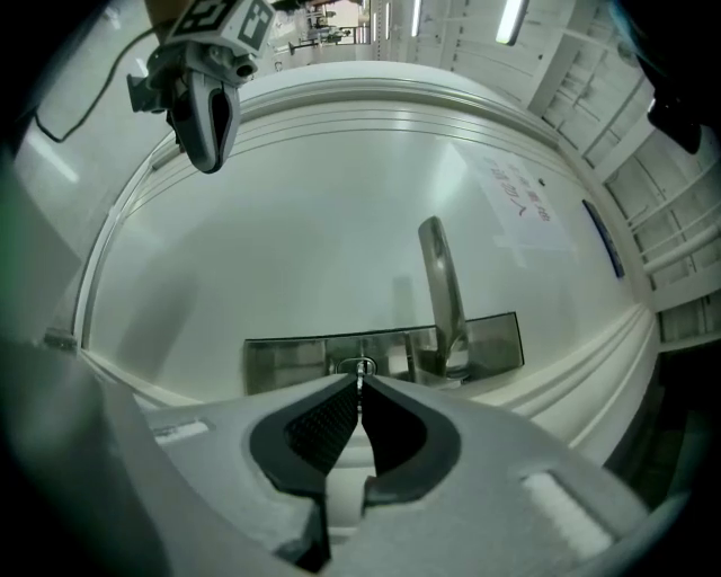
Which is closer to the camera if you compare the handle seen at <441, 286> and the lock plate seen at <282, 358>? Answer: the handle
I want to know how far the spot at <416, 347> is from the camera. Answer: roughly 16.2cm
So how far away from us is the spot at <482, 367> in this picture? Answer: roughly 15.3cm
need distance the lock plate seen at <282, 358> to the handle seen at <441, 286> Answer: roughly 16.4cm
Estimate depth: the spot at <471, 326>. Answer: roughly 17.0cm
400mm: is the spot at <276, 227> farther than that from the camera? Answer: no
